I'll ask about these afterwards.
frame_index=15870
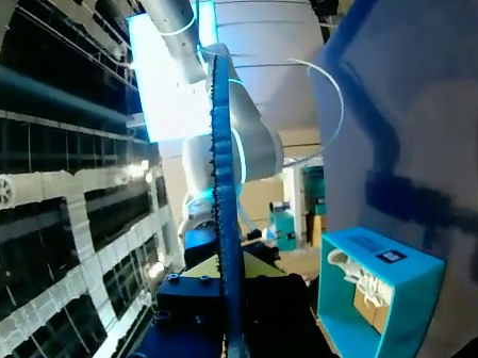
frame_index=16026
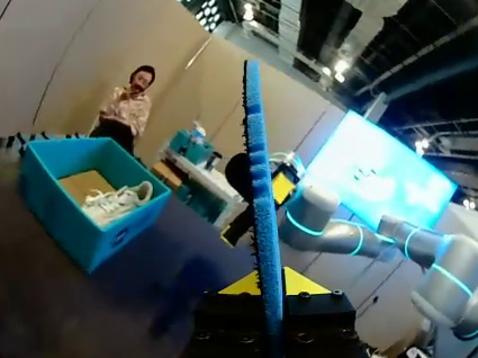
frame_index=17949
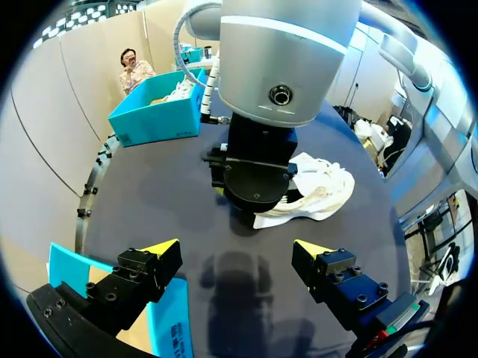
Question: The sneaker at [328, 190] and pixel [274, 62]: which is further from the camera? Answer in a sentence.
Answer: The sneaker at [328, 190] is more distant.

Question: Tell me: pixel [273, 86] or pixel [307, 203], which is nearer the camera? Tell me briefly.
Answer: Pixel [273, 86], I think.

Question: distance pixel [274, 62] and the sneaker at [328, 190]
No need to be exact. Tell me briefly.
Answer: Best guess: 25 centimeters.

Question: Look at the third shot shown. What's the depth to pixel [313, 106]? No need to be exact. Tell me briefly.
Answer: Approximately 10 centimeters.

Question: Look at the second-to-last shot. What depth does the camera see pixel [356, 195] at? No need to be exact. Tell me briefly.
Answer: Close to 155 centimeters.

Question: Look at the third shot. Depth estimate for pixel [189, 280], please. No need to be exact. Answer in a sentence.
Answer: The camera is 25 centimeters from pixel [189, 280].

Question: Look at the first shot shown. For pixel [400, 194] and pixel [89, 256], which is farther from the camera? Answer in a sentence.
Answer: Pixel [89, 256], it's more distant.

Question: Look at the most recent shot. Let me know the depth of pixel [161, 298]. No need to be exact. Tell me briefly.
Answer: 22 centimeters from the camera.

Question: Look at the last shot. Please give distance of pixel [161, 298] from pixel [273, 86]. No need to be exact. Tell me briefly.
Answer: Just about 36 centimeters.

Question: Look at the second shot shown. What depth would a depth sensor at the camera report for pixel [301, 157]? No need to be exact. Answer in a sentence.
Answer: That's 225 centimeters.

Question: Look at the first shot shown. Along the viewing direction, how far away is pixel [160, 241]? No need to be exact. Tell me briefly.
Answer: Close to 663 centimeters.

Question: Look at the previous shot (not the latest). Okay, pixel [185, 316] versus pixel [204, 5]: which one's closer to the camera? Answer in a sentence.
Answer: Pixel [185, 316] is in front.

